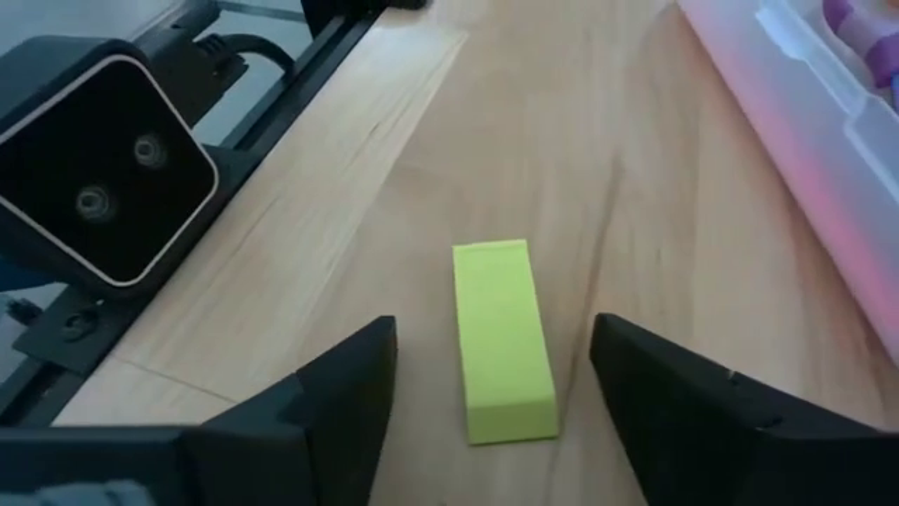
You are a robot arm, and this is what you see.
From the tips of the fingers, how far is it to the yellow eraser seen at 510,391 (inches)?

Approx. 0.9 inches

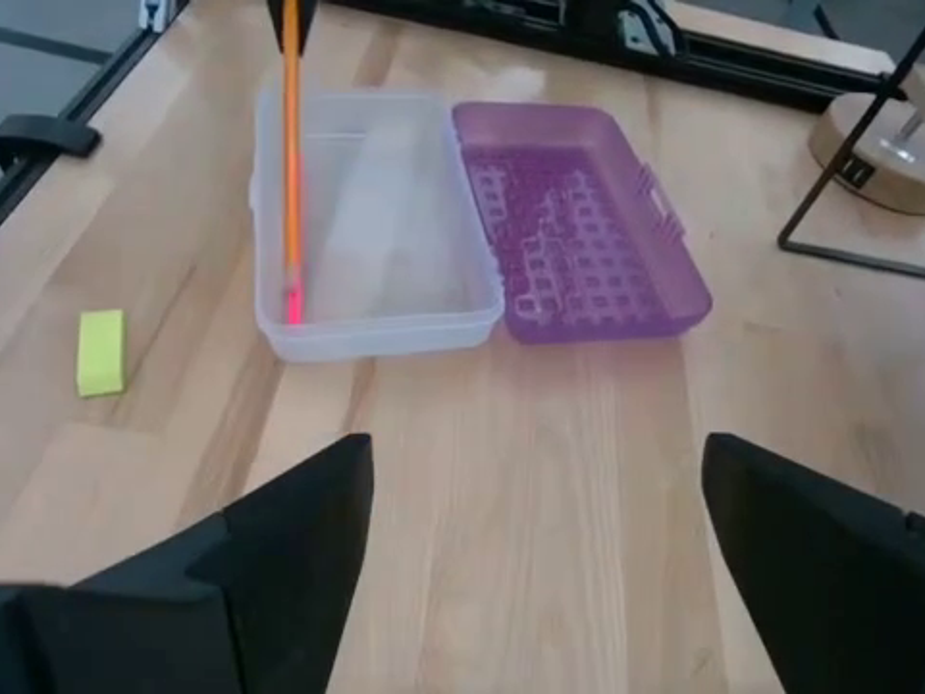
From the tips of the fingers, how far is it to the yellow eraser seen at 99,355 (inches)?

Approx. 11.3 inches

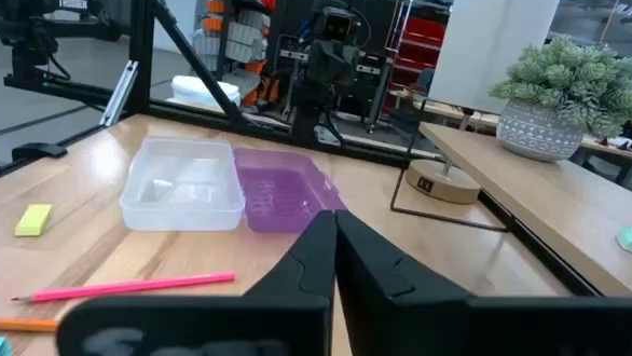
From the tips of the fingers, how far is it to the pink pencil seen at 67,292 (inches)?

Approx. 10.6 inches

